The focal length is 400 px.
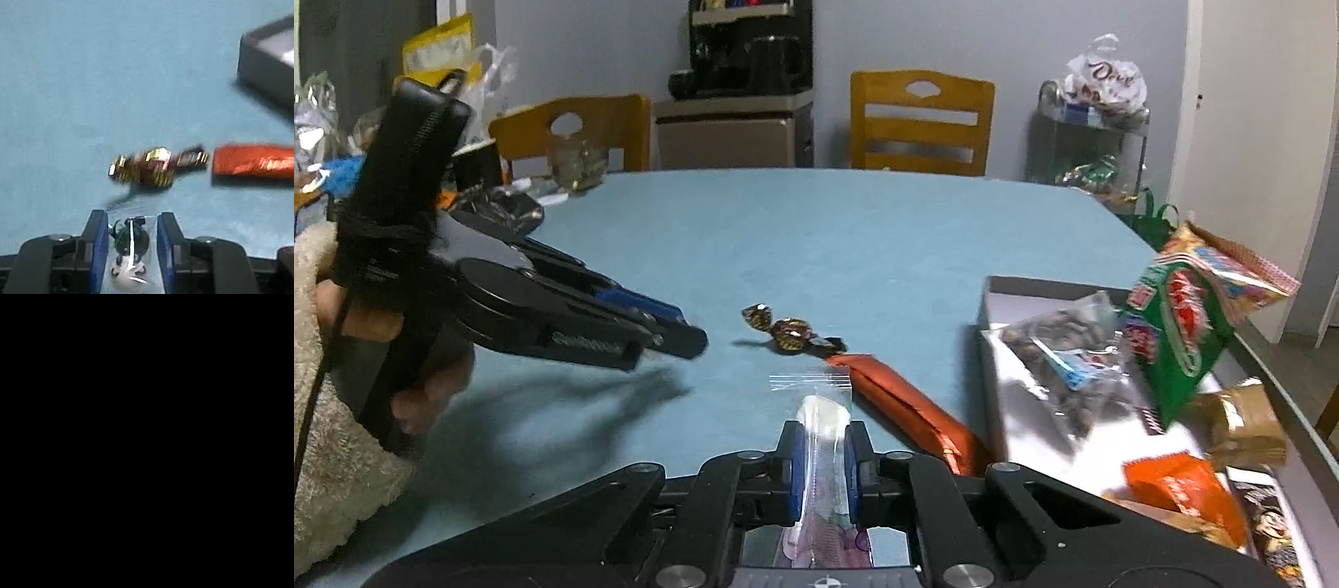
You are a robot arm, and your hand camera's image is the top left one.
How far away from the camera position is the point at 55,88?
32.7cm

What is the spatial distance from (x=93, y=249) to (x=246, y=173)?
0.456 ft

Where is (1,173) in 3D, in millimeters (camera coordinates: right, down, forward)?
(-95, 18, 252)

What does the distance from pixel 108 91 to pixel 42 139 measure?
0.073 metres

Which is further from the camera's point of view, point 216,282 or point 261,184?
point 261,184

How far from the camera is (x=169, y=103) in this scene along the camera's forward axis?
307 millimetres

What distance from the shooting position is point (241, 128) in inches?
11.07

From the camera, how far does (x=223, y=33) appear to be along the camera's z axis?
1.315 ft

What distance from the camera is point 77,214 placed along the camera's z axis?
0.742 ft

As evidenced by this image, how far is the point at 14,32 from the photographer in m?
0.416

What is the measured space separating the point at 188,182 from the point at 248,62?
12.2cm

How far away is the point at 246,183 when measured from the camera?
24.2 centimetres

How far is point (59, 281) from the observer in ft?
0.346

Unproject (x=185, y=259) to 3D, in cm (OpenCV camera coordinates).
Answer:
(1.1, 3.3, 11.3)

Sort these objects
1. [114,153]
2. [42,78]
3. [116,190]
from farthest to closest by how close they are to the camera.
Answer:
[42,78] → [114,153] → [116,190]

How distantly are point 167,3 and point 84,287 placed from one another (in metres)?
0.421

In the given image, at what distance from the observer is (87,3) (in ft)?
1.552

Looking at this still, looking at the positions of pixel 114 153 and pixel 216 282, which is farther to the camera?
pixel 114 153

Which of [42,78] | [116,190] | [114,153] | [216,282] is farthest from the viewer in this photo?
[42,78]

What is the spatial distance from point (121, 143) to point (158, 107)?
49mm

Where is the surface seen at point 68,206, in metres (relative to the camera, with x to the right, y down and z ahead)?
(-0.046, 0.035, 0.231)

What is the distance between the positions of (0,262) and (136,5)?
0.415 meters
